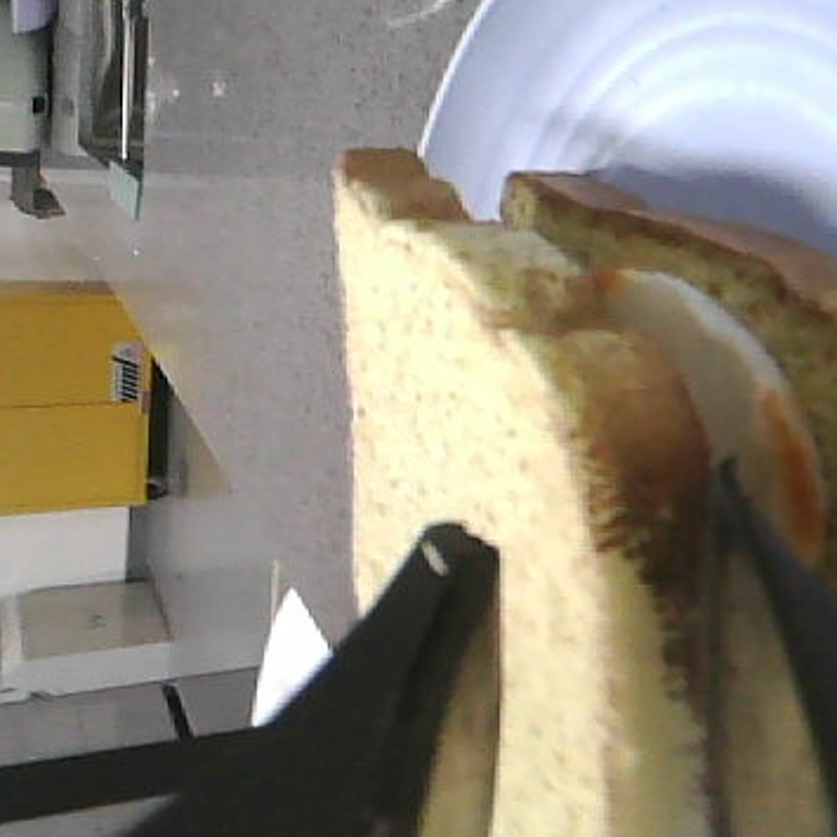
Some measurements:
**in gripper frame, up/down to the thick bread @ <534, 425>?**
up 0.1 centimetres

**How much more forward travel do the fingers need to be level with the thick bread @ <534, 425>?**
3.7 centimetres

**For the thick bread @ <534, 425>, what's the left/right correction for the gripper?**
left 0.8 centimetres

